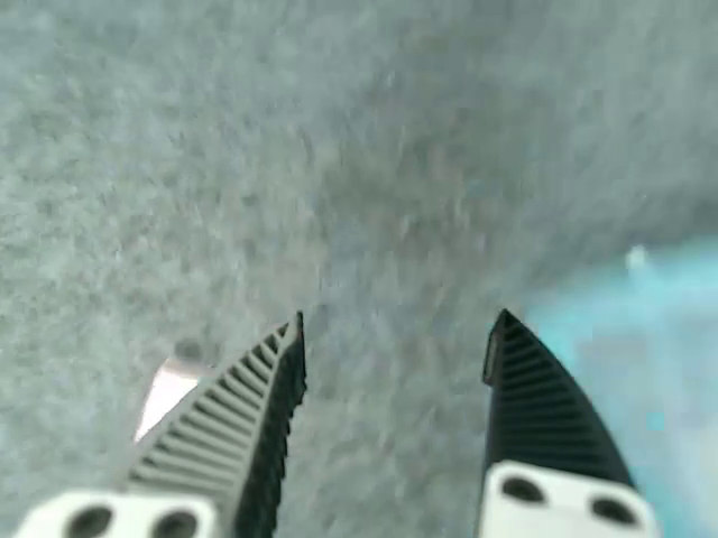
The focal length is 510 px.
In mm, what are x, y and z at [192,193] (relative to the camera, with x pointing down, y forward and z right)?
(-29, 188, -61)

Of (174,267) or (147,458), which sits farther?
(174,267)

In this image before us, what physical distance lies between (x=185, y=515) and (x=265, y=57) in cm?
16.0

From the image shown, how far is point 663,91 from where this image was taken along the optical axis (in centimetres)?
19.4

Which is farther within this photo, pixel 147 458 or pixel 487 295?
pixel 487 295

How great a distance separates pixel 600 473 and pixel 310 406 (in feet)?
0.439

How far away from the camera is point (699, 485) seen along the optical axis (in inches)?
8.22

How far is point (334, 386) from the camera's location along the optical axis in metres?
0.198

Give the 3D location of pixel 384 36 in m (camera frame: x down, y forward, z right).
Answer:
(-0.086, 0.185, 0.010)

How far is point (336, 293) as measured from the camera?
19.5 cm

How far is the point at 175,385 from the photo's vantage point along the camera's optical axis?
194mm

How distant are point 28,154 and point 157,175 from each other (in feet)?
0.152

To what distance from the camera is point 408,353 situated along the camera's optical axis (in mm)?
199

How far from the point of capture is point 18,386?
7.50 inches

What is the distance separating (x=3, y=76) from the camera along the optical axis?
18.1 centimetres

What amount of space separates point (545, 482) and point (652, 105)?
0.175 m

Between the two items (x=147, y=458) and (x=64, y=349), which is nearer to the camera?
(x=147, y=458)

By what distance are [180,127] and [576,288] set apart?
0.539 ft

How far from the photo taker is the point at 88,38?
18.1 centimetres

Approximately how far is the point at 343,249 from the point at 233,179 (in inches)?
1.90

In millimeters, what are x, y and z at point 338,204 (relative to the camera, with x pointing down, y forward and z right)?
(-26, 191, -7)
